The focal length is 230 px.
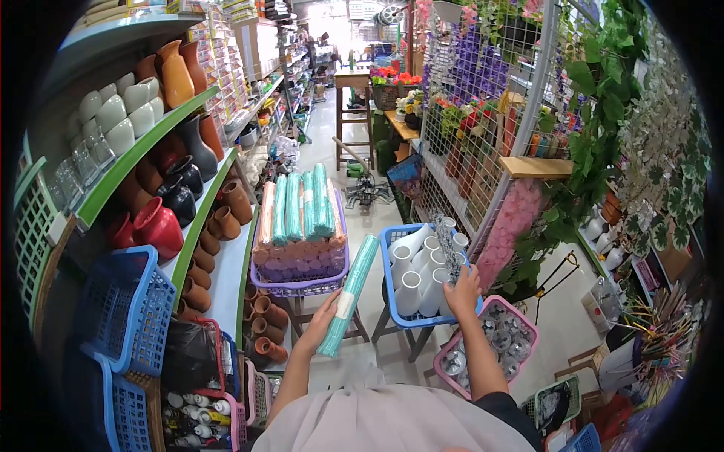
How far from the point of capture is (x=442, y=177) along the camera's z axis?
4.254 ft

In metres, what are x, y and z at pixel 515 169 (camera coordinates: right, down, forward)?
(0.420, -0.156, 0.545)

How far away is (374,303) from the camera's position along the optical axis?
55.10 inches

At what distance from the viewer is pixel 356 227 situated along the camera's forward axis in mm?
1980

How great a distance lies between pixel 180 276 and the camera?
48.5 cm

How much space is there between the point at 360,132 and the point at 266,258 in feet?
13.54

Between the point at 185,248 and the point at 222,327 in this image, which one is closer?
the point at 185,248

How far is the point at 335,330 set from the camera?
440 millimetres

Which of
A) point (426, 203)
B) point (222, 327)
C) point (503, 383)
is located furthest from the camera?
point (426, 203)

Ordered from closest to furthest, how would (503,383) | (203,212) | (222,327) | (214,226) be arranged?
(503,383), (203,212), (222,327), (214,226)

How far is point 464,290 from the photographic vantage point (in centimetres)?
50.7

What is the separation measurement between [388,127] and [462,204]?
1.97 m

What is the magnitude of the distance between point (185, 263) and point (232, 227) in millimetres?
550

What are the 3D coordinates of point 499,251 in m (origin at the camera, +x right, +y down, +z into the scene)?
(0.517, 0.107, 0.794)

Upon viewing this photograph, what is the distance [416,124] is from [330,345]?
1.76 m

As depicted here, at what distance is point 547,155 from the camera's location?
0.63 meters

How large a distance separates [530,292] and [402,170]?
3.946ft

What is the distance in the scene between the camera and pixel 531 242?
0.72 meters

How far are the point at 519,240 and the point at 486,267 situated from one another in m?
0.18

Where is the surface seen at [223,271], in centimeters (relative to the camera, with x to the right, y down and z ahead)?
(-70.2, 22.9, 95.1)

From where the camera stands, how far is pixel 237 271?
3.102ft

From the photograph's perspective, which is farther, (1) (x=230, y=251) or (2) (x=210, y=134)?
(1) (x=230, y=251)

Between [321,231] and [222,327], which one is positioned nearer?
[321,231]
